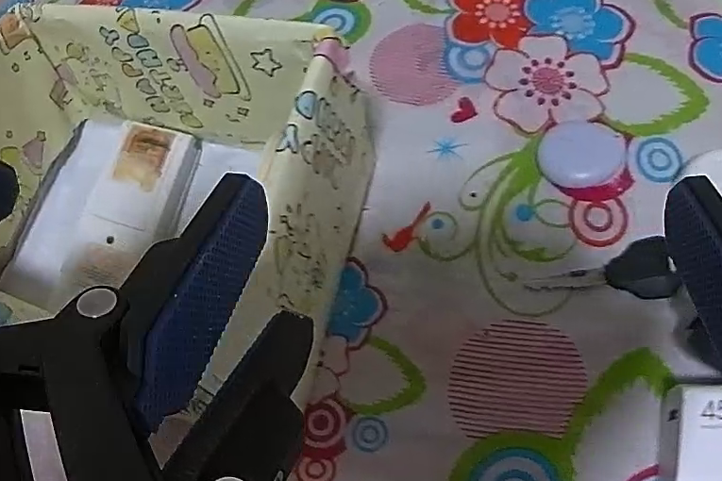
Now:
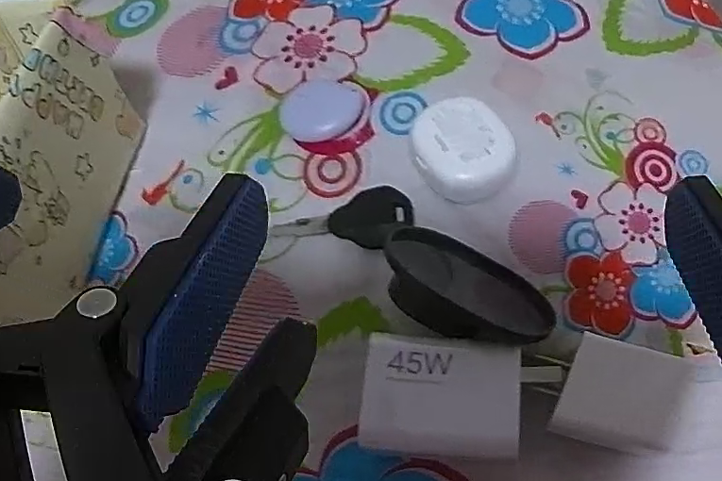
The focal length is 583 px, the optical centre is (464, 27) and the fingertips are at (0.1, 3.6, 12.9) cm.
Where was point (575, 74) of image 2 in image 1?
out of view
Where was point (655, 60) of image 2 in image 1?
out of view
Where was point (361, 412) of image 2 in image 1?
[677, 458]
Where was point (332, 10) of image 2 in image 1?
[564, 42]
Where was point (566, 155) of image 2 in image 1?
out of view
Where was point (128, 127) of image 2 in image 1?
[366, 165]
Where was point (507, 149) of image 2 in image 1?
out of view
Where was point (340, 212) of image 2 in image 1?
[615, 263]
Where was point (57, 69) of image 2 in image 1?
[329, 114]
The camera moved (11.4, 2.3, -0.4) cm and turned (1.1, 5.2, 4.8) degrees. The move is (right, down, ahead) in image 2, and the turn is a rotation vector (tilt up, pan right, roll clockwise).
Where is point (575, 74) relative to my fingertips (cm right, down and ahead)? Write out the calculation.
Same point in image 1: out of view, so can't triangulate
Estimated depth ≈ 31.9 cm
Right of the camera = (x - centre x) * depth / focal length = (575 - 464) * 31.9 / 583 = 6.1 cm
Down from the camera = (y - centre y) * depth / focal length = (74 - 27) * 31.9 / 583 = 2.6 cm
Offset = (right, down, depth) - fingertips = (6.1, 2.6, 31.9) - (0.1, 3.6, 12.9) = (6.0, -1.0, 19.0) cm
Would closing now pinch that exact spot? no
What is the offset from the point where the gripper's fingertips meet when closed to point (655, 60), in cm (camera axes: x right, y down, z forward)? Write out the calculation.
Same point in image 1: out of view, so can't triangulate
Estimated depth ≈ 32.5 cm
Right of the camera ≈ 11.1 cm
Down from the camera ≈ 1.9 cm
Offset = (right, down, depth) - fingertips = (11.1, 1.9, 32.5) - (0.1, 3.6, 12.9) = (11.0, -1.7, 19.6) cm
Would closing now pinch that exact spot? no
